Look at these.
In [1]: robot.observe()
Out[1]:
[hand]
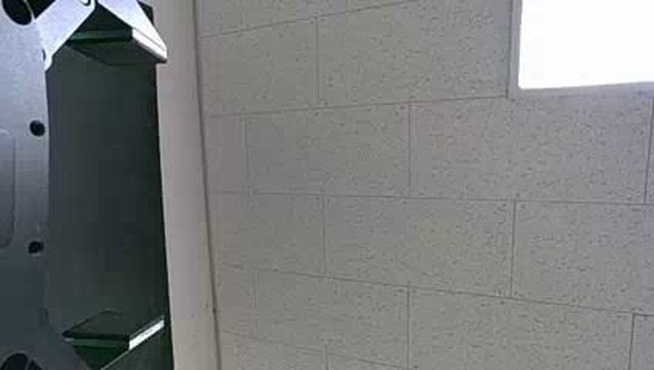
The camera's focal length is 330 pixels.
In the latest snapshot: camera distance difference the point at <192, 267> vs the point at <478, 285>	24.3 centimeters
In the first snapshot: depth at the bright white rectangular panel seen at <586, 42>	85.7 centimeters
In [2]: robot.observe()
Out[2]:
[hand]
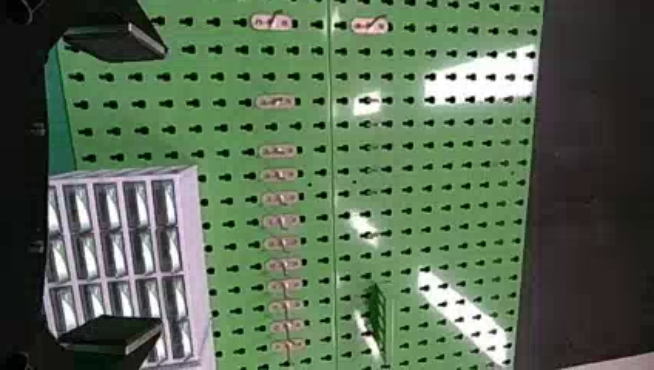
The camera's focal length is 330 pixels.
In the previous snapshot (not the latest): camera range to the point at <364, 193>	110.3 centimeters
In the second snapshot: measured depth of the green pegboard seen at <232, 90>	65.4 centimeters
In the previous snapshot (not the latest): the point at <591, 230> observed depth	89.4 centimeters
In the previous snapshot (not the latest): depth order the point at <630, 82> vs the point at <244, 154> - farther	the point at <244, 154>
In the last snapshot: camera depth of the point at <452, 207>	78.6 centimeters
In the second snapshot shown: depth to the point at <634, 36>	86.1 centimeters
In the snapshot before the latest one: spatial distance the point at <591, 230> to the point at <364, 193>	63.5 centimeters
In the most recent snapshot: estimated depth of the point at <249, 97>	65.9 centimeters
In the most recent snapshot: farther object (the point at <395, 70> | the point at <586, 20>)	the point at <586, 20>
